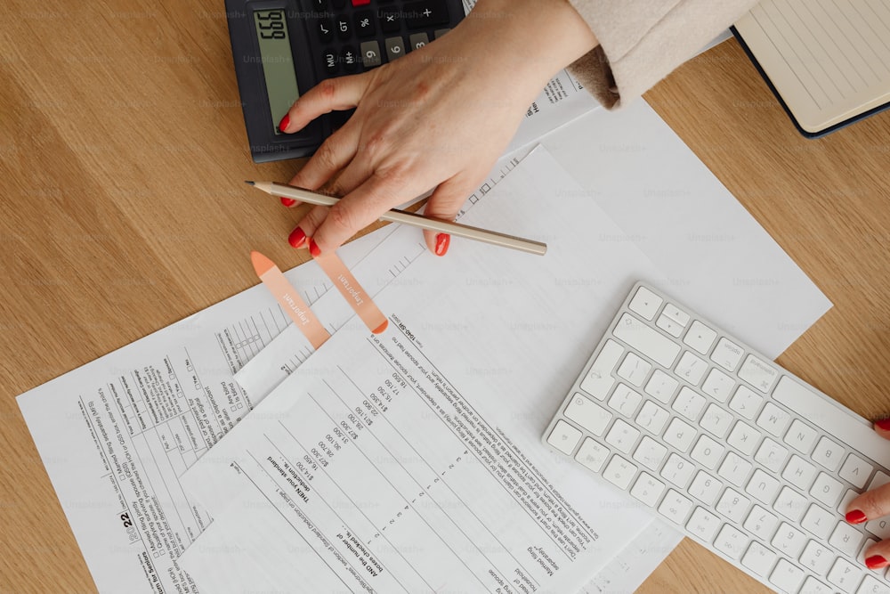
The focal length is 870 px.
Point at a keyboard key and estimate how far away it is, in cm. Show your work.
Position in the image: (646, 340)
Edges: (618, 322), (675, 359)
Size in pixels = √((675 - 618)² + (359 - 322)²) = 68 px
Real size ≈ 4.2 cm
Depth = focal length · real size / size in pixels = 870 · 4.2 / 68 = 53.7 cm
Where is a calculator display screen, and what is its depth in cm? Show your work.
Position in the image: (276, 62)
Edges: (270, 11), (279, 133)
Size in pixels = √((279 - 270)² + (133 - 11)²) = 122 px
Real size ≈ 7.3 cm
Depth = focal length · real size / size in pixels = 870 · 7.3 / 122 = 52.1 cm
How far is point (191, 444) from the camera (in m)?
0.522
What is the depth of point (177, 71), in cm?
53.3
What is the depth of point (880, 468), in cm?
51.7
